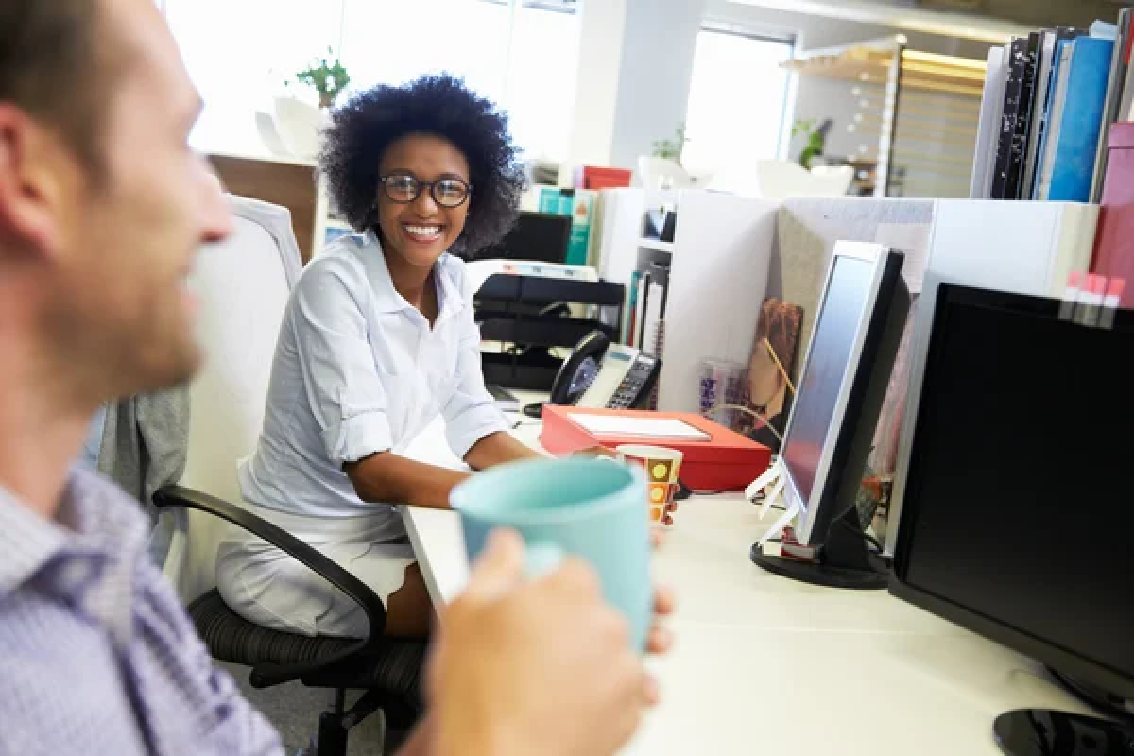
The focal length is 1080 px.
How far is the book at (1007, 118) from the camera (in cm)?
153.5
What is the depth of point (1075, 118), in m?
1.410
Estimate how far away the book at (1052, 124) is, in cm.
148.8
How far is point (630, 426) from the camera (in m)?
1.953
